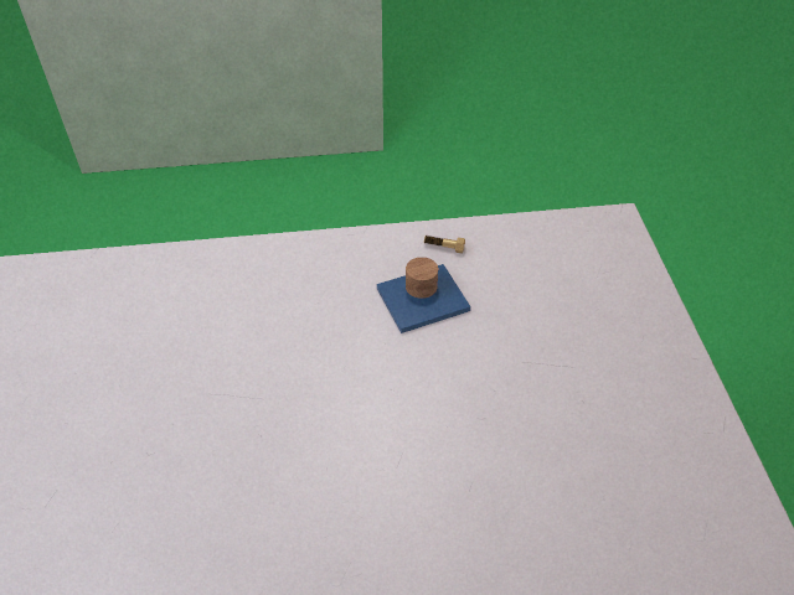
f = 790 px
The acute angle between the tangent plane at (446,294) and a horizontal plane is 0 degrees.
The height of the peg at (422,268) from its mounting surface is 0.03 meters.
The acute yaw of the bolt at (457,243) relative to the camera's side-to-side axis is 14 degrees.
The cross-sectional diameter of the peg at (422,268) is 0.04 meters.
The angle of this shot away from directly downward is 42 degrees.
